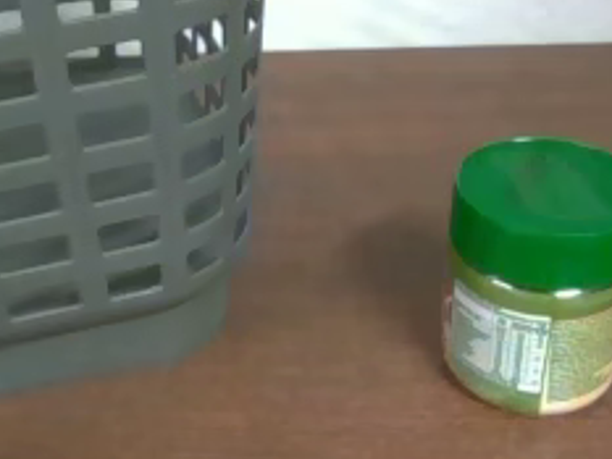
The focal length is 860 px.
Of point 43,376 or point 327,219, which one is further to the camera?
point 327,219

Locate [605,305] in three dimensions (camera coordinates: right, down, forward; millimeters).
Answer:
(102, 25, 303)

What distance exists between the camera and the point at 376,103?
1.794 ft

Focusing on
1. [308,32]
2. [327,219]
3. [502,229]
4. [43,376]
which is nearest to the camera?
[502,229]

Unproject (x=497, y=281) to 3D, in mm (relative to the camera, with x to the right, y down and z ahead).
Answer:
(65, 17, 302)

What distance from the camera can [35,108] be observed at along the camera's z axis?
254 mm

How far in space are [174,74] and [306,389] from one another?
0.141 metres

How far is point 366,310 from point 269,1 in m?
0.300

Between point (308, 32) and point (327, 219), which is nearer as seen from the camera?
point (327, 219)

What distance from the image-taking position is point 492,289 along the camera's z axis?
30.5cm

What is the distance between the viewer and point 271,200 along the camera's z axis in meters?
0.455

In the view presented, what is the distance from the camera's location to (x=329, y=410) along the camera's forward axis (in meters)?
0.333

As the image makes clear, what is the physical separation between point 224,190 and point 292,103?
0.246 metres

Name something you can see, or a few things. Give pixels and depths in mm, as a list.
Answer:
- jar (542,274): 293 mm

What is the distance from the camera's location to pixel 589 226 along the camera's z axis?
0.948 ft

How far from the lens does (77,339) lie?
330 millimetres

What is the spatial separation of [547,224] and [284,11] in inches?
14.35

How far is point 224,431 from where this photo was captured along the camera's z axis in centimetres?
32.5
